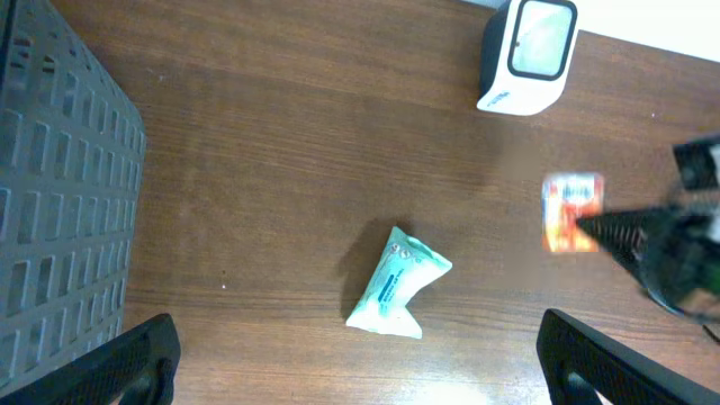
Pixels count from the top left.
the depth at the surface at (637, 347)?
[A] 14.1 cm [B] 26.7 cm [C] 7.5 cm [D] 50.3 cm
[D] 50.3 cm

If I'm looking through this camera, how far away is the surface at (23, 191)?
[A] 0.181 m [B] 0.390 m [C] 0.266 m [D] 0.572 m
[A] 0.181 m

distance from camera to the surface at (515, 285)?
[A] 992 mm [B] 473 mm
[B] 473 mm

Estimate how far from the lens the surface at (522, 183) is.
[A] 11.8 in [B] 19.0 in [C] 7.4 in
[B] 19.0 in

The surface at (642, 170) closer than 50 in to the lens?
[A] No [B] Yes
[B] Yes

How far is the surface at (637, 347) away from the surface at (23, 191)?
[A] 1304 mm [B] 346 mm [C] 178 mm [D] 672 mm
[D] 672 mm

